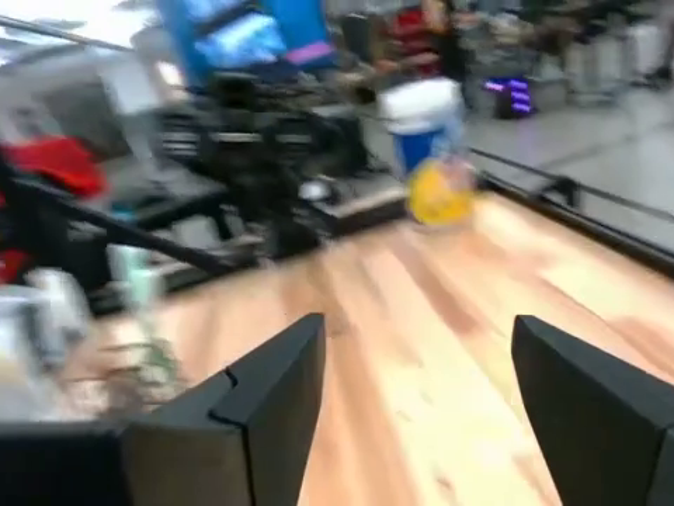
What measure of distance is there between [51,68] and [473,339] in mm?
5783

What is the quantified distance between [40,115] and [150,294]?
5758 mm

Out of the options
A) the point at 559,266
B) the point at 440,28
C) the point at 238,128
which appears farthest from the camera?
the point at 440,28

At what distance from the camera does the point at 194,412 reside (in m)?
0.064

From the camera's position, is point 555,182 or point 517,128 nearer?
point 555,182

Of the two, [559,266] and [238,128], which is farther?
[238,128]

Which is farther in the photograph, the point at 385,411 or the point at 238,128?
the point at 238,128

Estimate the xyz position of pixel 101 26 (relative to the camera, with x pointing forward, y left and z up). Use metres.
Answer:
(4.829, 2.380, 2.307)

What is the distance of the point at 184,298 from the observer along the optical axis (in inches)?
30.08

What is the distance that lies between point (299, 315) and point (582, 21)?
5406 millimetres

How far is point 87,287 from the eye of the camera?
31.40 inches

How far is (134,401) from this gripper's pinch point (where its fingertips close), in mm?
323

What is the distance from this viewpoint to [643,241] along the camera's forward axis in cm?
49.6

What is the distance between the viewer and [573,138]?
3.840 meters

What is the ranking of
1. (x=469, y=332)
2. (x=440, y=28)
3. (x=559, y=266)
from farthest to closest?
1. (x=440, y=28)
2. (x=559, y=266)
3. (x=469, y=332)

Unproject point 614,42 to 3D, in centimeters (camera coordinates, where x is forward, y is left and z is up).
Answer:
(486.8, -314.3, 238.2)

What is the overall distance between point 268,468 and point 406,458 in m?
0.310

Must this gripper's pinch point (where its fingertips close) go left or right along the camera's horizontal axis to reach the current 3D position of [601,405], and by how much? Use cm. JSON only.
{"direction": "right", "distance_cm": 2.0}

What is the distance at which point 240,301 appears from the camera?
69.1 centimetres

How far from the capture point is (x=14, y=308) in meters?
0.309

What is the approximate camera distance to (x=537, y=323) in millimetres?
94

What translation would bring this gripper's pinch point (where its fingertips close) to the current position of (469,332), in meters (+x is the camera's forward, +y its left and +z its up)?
(0.356, -0.118, -0.064)

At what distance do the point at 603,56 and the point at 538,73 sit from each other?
71.2cm

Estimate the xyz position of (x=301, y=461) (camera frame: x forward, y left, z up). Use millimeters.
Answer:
(88, 7, -40)

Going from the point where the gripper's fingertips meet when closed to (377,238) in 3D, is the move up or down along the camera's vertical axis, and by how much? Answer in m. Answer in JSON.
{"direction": "up", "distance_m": 0.043}

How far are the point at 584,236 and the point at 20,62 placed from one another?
589.6 centimetres

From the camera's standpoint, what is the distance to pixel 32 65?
4.907 meters
